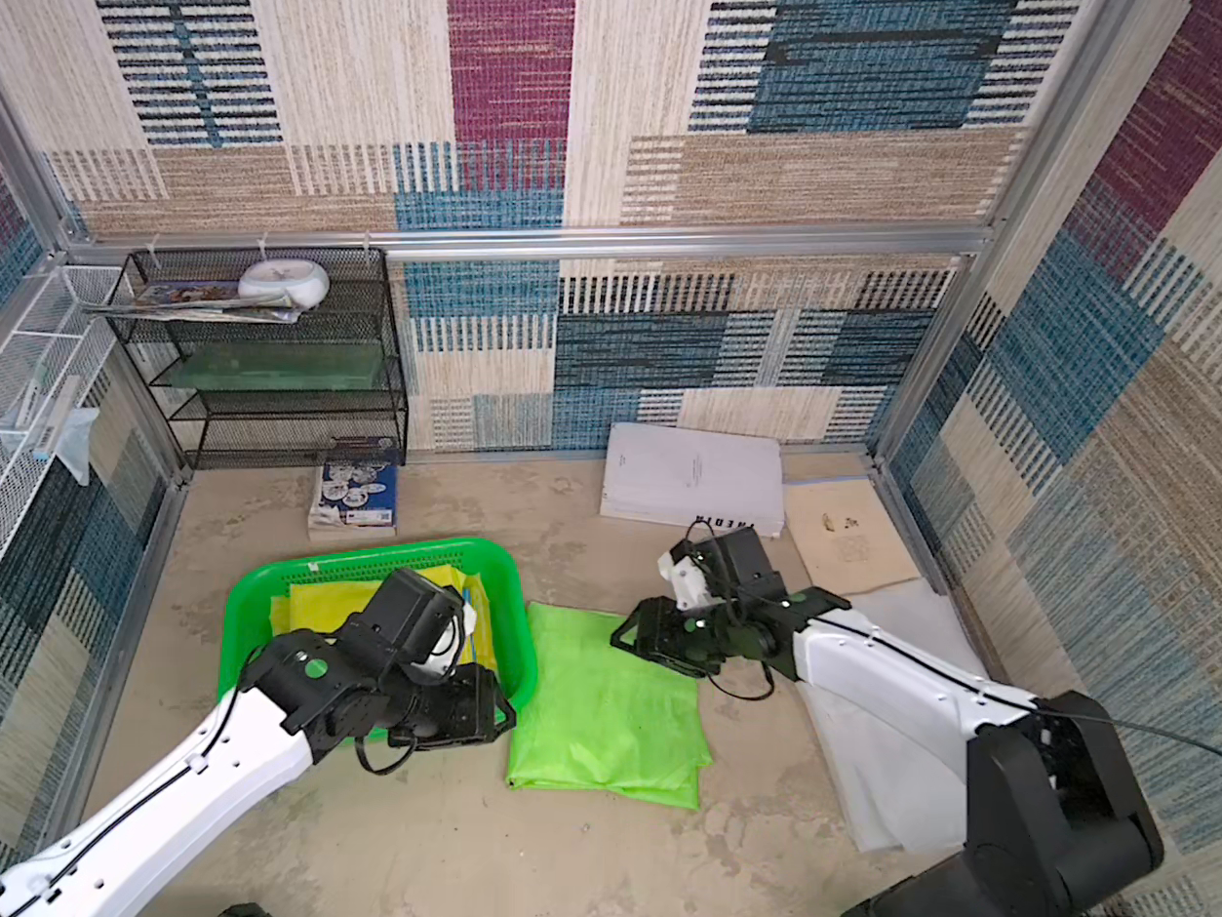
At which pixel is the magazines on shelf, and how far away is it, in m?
(219, 304), 0.807 m
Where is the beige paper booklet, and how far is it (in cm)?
(844, 542), 111.2 cm
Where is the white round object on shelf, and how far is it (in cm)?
(303, 284), 89.9 cm
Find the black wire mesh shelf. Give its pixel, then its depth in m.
(295, 354), 1.084 m
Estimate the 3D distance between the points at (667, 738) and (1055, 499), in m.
0.549
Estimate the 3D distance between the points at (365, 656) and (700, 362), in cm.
79.8
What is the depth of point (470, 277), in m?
1.022
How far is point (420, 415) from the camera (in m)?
1.200
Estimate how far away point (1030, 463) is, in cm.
93.4
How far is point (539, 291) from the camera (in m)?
1.041
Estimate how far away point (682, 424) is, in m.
1.242
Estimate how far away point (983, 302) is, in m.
1.015
